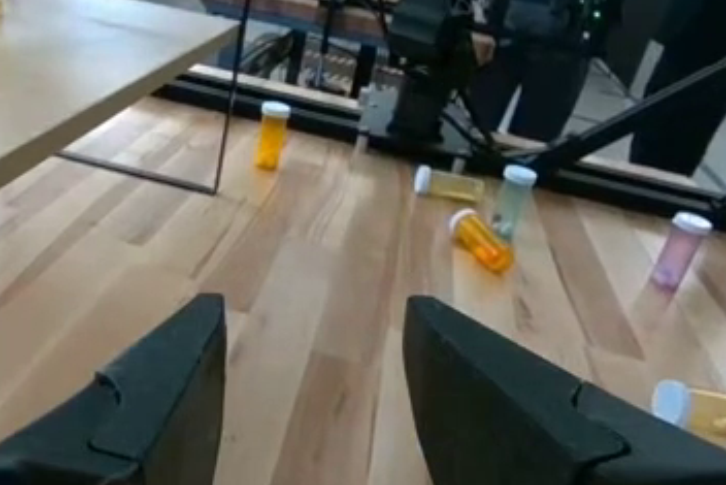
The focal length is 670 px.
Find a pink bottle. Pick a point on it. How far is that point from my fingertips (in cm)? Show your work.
Where the fingertips would meet: at (328, 328), depth ~ 11.0 cm
Pink bottle: at (689, 228), depth ~ 54.6 cm
Forward = object depth - fingertip depth = 54.6 - 11.0 = 43.6 cm
Right of the fingertips ~ 33.9 cm
Down from the fingertips ~ -0.6 cm
Total distance = sqrt(forward**2 + right**2 + down**2) = sqrt(43.6**2 + 33.9**2 + (-0.6)**2) = 55.2 cm
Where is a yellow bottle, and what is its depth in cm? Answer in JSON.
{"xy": [471, 230], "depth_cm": 55.3}
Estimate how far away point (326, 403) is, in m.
0.358
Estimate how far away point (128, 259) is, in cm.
45.3
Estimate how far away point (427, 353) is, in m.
0.094
